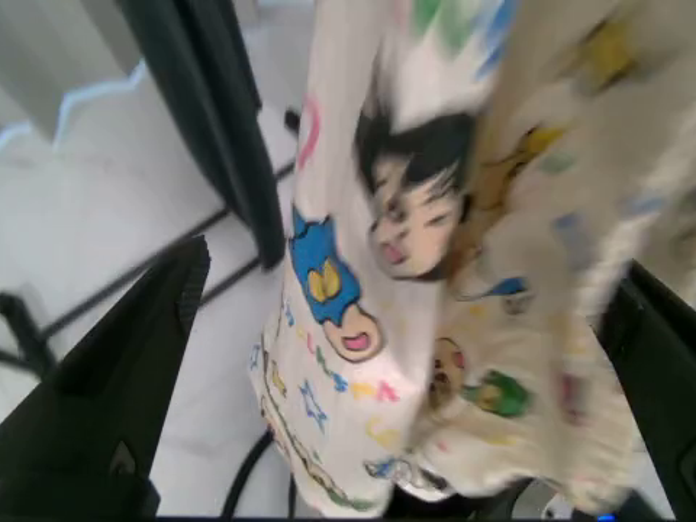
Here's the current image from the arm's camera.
Q1. Which one is deeper in the image, point column 87, row 29 or point column 253, row 335?
A) point column 87, row 29
B) point column 253, row 335
A1. A)

Q2. For this image, is point column 200, row 364 less than 220 centimetres away from the camera?
A) No
B) Yes
A2. B)

Q3. i need the depth for point column 189, row 225
A) 211 centimetres
B) 102 centimetres
A3. B)

